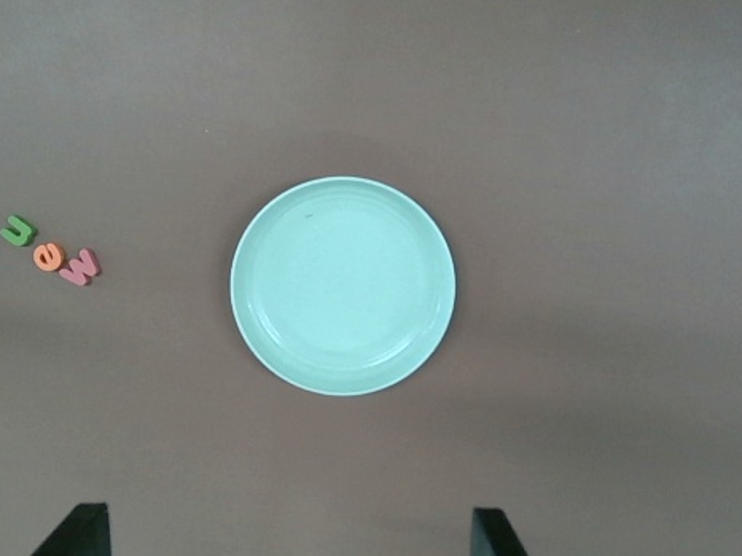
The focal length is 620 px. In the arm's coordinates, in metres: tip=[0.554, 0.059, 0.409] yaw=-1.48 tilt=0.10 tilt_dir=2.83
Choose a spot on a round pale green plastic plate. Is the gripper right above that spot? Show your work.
Round pale green plastic plate: pixel (341, 274)
Going straight down, the gripper lands at: (337, 270)
Offset right in the picture ≈ 0.003 m
Offset up in the picture ≈ -0.004 m
Picture right, in the arm's axes = (cos(yaw), sin(yaw)) = (cos(-1.48), sin(-1.48)) = (0.091, -0.996)
Picture up, in the arm's axes = (-sin(yaw), cos(yaw)) = (0.996, 0.091)
Move = offset right × picture right + offset up × picture up = 0.003 × (0.091, -0.996) + (-0.004) × (0.996, 0.091) = (-0.004, -0.003) m
Target = tip + move = (0.554, 0.059) + (-0.004, -0.003) = (0.550, 0.056) m
Distance to move = √((-0.004)² + (-0.003)²) = 0.005 m
Lined up (within 0.02 m)? 0.005 < 0.02, so yes
